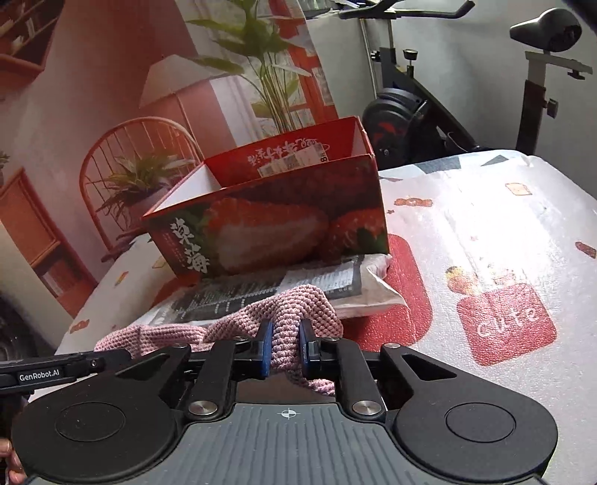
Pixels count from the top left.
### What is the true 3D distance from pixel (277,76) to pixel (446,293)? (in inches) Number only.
32.9

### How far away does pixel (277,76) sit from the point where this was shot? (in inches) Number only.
30.0

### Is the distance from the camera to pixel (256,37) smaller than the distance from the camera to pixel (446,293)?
No.

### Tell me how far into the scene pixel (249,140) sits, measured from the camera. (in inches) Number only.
33.0

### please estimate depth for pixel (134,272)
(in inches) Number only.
21.0

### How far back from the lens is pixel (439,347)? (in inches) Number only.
8.1

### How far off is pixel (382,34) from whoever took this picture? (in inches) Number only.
28.7

